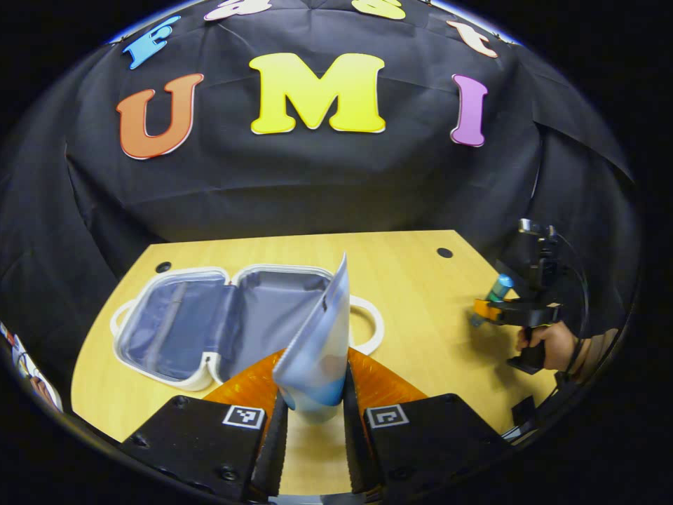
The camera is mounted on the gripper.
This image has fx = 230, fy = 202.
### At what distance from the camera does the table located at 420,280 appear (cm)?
Approx. 52.7 cm

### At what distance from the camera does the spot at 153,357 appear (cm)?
Approx. 24.3 cm

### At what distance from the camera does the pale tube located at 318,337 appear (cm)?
Approx. 8.9 cm

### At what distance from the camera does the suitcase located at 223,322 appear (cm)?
Approx. 31.5 cm

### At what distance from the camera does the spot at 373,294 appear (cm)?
Approx. 48.5 cm

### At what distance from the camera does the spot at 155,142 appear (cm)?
Approx. 40.6 cm

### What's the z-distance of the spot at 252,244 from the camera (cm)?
Approx. 63.6 cm

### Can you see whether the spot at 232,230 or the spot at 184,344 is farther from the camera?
The spot at 232,230

